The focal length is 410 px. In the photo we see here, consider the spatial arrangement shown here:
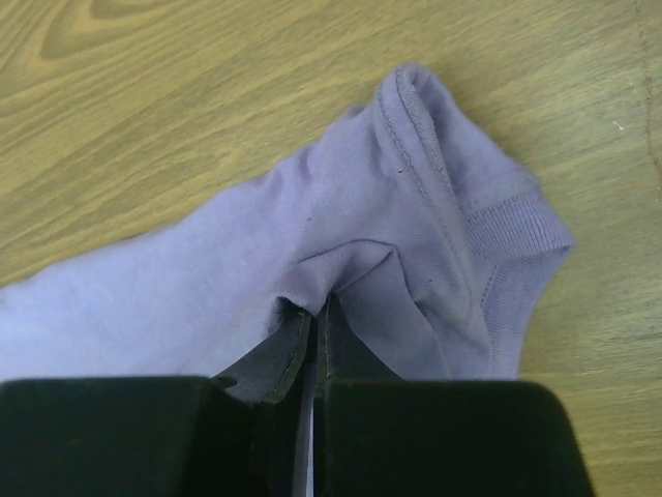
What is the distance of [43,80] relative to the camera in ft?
0.607

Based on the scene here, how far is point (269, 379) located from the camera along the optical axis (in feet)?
0.244

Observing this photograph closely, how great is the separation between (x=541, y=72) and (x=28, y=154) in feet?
0.745

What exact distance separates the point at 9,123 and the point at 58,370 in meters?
0.135

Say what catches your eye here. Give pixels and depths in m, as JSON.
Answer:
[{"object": "bunched fabric", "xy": [414, 238], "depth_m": 0.134}]

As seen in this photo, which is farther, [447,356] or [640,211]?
[447,356]

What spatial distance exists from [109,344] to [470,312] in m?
0.180

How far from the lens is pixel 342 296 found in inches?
5.86

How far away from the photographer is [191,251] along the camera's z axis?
0.173 meters

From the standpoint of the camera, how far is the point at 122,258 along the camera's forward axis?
0.187 metres

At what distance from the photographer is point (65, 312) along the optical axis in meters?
0.213

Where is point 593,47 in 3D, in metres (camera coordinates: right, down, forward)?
(0.075, -0.059, 0.117)

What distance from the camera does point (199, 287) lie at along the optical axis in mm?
179

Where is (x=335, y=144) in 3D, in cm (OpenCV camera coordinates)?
(0.1, -3.4, 13.1)

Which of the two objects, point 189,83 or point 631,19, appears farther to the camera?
point 189,83

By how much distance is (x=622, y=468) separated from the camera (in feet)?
0.471

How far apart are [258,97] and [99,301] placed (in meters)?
0.130
